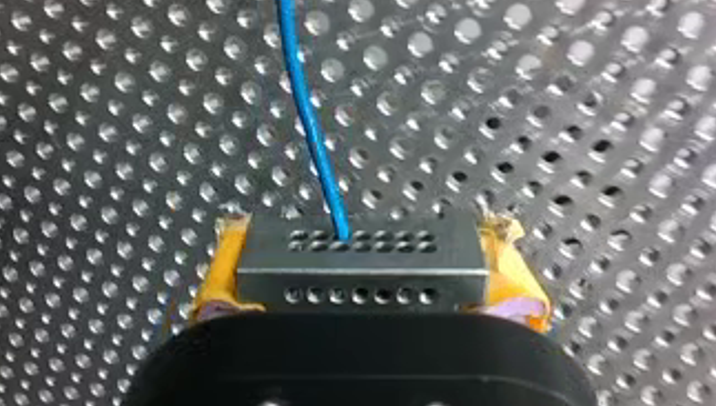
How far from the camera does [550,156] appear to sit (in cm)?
28.3

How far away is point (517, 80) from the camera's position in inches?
10.66

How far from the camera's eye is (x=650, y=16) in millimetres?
251

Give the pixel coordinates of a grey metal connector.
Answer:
(358, 273)

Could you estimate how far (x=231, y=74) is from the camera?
301 millimetres

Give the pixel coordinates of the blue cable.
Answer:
(302,83)

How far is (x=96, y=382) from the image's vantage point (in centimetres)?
39.3

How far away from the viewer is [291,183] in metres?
0.31

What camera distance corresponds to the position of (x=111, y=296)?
36.5 cm

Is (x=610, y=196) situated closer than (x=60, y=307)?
Yes

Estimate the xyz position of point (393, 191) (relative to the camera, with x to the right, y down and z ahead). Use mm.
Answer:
(16, -5, 303)

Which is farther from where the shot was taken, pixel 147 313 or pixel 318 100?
pixel 147 313

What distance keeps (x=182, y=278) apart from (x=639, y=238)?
0.22 metres

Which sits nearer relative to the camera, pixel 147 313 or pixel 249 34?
pixel 249 34

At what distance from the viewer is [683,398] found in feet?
0.99

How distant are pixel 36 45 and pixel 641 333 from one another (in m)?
0.31

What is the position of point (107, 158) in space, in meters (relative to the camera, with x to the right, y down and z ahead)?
(-0.125, -0.022, 0.336)

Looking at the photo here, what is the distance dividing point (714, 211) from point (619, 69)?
0.07 m

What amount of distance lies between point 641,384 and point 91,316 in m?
0.29
